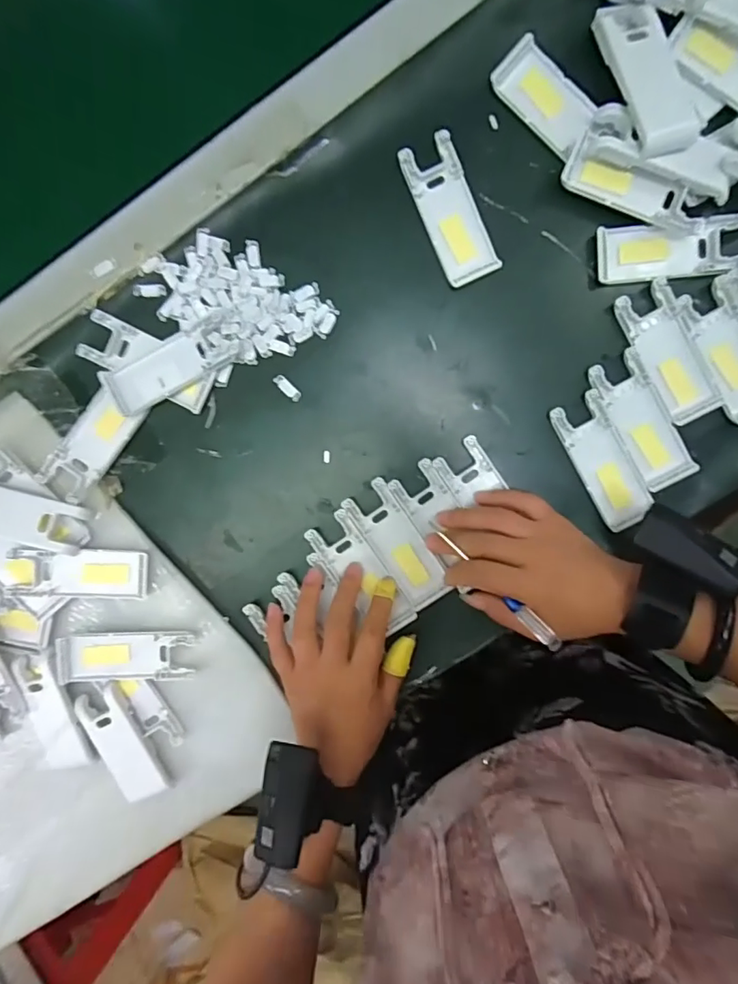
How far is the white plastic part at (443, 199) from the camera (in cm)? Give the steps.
Opposite edges: (435, 132), (492, 273)
Real span ~ 11.5 cm
Span in pixels = sqrt((492 - 435)**2 + (273 - 132)**2) = 152 px
Focal length ~ 530 px
Depth = focal length * real span / span in pixels = 530 * 11.5 / 152 = 40.1 cm
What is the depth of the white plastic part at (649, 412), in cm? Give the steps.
Opposite edges: (599, 366), (669, 486)
Real span ~ 10.6 cm
Span in pixels = sqrt((669 - 599)**2 + (486 - 366)**2) = 139 px
Depth = focal length * real span / span in pixels = 530 * 10.6 / 139 = 40.4 cm
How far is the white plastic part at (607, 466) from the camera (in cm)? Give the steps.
Opposite edges: (561, 408), (626, 529)
Real span ~ 10.6 cm
Span in pixels = sqrt((626 - 561)**2 + (529 - 408)**2) = 137 px
Depth = focal length * real span / span in pixels = 530 * 10.6 / 137 = 41.0 cm
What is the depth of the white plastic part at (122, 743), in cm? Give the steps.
Opposite edges: (84, 693), (145, 799)
Real span ~ 9.9 cm
Span in pixels = sqrt((145 - 84)**2 + (799 - 693)**2) = 122 px
Depth = focal length * real span / span in pixels = 530 * 9.9 / 122 = 43.0 cm
